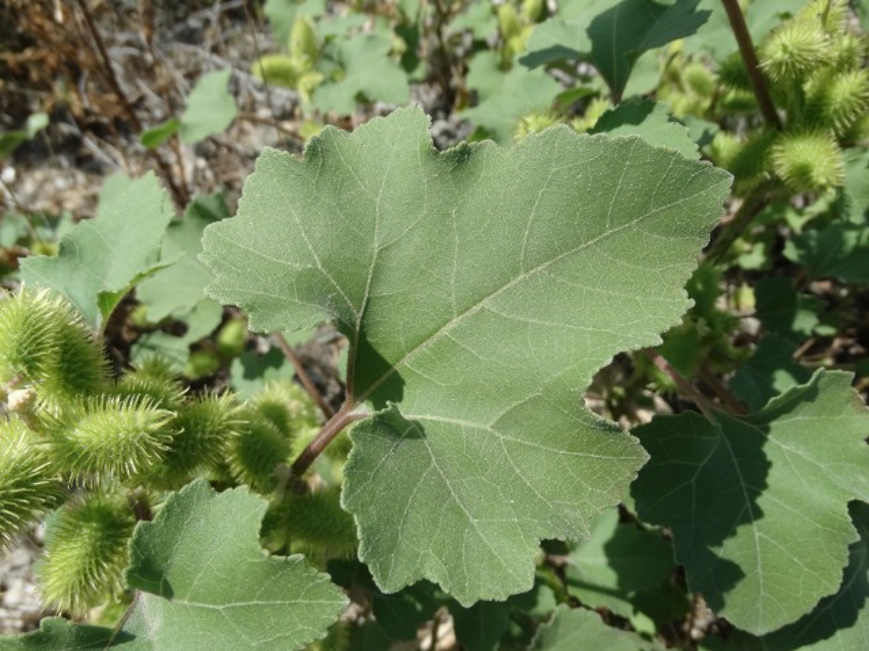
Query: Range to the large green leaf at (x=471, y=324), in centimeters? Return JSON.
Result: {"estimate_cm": 23.6}
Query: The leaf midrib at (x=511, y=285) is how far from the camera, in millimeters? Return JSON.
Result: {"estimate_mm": 231}
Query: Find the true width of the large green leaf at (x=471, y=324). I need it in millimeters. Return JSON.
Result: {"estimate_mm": 98}
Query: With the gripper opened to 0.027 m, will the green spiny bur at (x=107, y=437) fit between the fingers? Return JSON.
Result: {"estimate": true}
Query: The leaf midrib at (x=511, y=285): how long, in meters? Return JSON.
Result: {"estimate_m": 0.086}
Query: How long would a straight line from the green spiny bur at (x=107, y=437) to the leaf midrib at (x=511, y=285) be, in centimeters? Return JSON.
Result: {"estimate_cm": 8.5}
